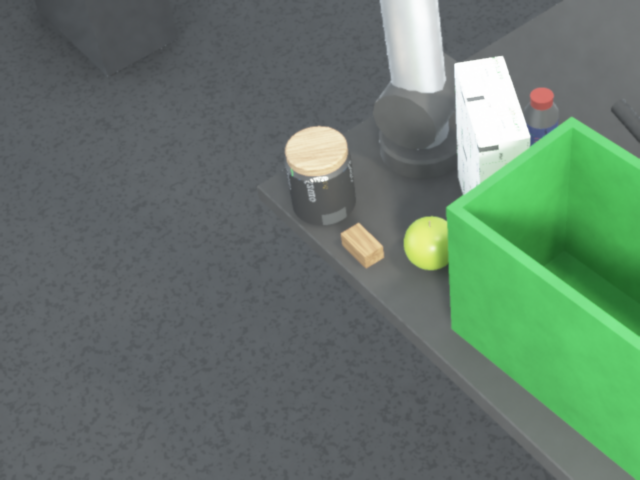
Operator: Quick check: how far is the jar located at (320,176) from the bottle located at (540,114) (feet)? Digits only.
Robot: 1.0
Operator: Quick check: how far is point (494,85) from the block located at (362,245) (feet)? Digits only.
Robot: 0.9
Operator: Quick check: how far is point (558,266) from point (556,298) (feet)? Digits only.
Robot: 1.0
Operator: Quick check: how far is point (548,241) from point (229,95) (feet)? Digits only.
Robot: 4.7
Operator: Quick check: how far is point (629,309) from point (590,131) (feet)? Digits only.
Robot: 0.8
